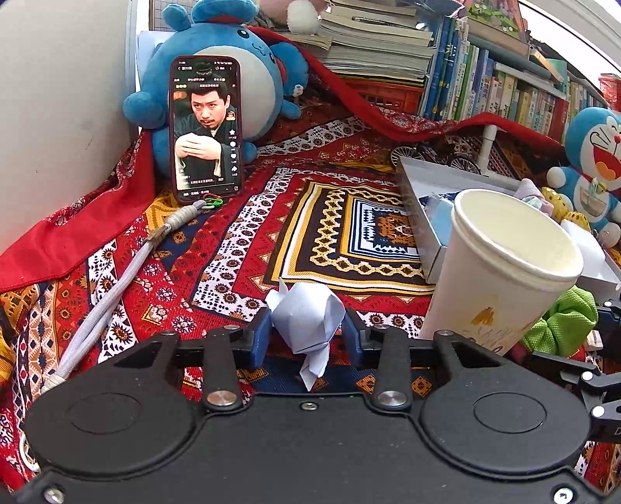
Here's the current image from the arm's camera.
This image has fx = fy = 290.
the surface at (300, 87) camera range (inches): 15.5
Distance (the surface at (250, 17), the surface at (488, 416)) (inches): 17.3
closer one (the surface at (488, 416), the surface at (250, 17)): surface at (488, 416)
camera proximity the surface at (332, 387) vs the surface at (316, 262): surface at (332, 387)
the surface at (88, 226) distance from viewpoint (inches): 8.4
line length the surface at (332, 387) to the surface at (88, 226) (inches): 9.7
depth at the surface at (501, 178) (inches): 18.1
